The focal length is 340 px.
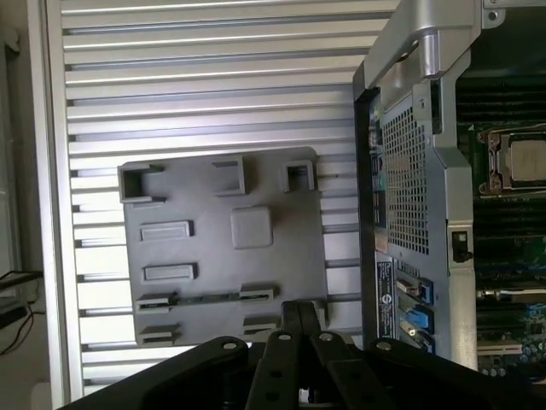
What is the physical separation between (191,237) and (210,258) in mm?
31

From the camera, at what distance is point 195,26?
1.248 feet

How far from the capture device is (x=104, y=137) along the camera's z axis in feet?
1.252

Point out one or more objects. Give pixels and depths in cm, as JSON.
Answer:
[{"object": "fixture plate", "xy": [222, 256], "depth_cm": 37.2}]

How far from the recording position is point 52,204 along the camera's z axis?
1.251ft

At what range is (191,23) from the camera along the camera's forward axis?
14.98 inches

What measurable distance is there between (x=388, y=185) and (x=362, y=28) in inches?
7.62

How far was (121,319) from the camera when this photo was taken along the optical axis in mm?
380

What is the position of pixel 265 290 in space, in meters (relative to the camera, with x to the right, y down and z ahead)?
(-0.007, 0.085, 0.351)

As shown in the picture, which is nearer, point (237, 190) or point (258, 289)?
point (237, 190)

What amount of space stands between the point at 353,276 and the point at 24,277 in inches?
44.80

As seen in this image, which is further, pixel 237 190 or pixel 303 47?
pixel 303 47

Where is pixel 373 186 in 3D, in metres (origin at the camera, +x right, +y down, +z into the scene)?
(0.108, -0.024, 0.358)

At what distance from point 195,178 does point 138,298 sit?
0.143m

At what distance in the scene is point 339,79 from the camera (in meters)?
0.378

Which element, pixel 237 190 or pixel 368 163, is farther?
pixel 368 163

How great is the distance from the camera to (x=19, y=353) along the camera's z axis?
1256 mm

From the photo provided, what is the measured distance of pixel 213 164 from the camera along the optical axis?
1.158ft
